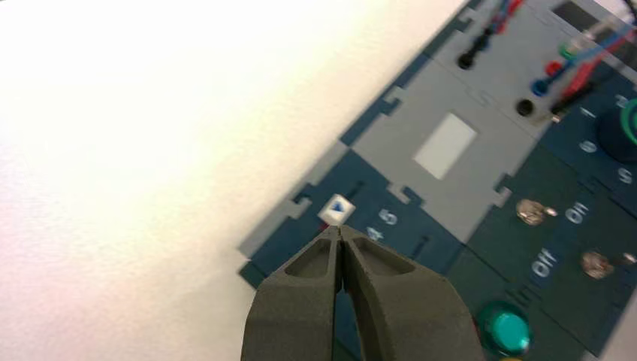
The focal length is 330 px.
Estimate the white slider cap's real width, not how big it looks in the image. Report lengths in cm. Leave out the unit.
Answer:
1.6
